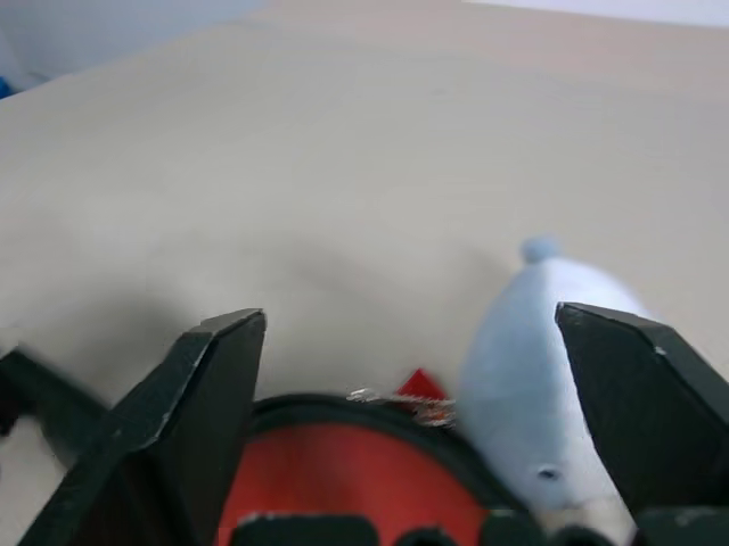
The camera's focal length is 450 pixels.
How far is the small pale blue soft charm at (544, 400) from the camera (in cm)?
12.8
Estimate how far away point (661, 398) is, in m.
0.069
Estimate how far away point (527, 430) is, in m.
0.122
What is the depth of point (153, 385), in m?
0.065
